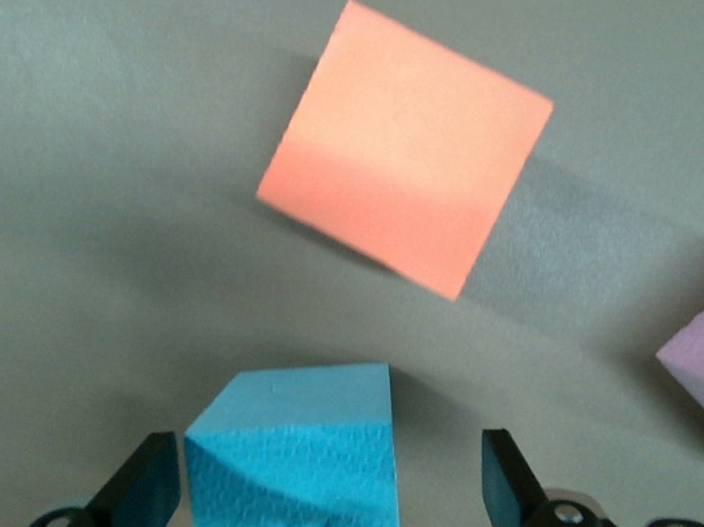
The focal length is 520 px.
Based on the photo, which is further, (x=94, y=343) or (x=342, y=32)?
(x=94, y=343)

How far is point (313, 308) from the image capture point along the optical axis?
20.1cm

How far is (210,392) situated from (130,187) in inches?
3.39

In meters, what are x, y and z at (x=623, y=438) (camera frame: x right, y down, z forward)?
(0.105, 0.068, 0.198)

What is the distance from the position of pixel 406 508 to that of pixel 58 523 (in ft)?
0.45

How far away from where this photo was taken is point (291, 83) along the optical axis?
0.19 metres

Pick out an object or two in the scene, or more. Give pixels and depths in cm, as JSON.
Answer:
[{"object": "blue block", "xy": [297, 476], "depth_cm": 13.5}]

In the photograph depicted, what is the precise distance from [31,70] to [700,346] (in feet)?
0.88

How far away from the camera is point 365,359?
201 mm

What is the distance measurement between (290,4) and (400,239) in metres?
0.11

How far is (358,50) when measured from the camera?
0.442 feet

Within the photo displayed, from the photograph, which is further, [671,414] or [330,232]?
[671,414]

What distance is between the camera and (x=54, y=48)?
7.81 inches

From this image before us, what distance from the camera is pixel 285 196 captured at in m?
0.14

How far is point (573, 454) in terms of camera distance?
20.0cm

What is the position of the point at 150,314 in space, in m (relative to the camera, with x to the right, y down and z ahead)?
(-0.079, 0.020, 0.205)

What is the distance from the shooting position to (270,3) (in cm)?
19.2

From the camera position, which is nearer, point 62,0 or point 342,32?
point 342,32
